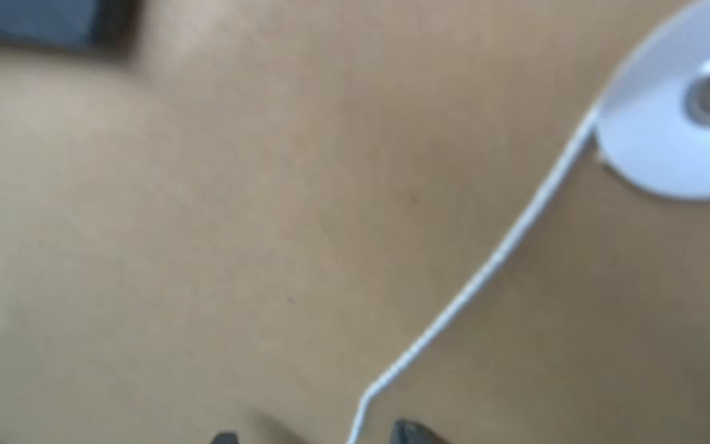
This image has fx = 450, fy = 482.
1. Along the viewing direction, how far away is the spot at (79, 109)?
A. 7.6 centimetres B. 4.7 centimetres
A
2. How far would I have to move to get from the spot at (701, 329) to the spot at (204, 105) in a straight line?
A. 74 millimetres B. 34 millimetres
A
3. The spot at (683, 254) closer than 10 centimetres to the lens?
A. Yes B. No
A
